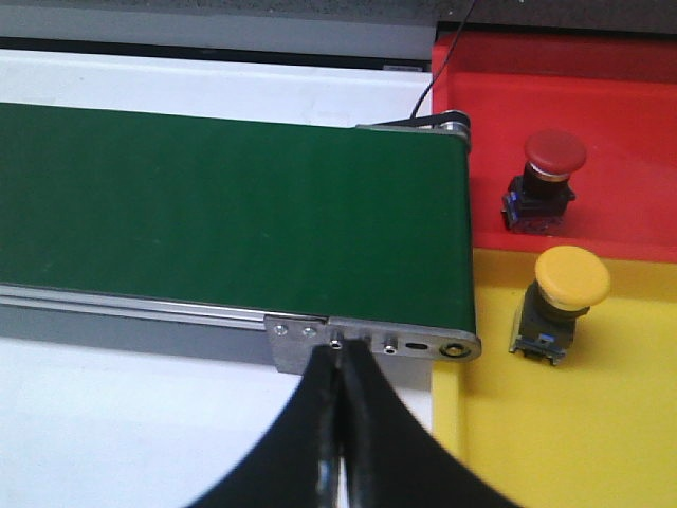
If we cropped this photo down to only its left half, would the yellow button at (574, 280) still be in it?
No
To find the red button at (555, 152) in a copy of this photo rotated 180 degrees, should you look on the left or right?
Left
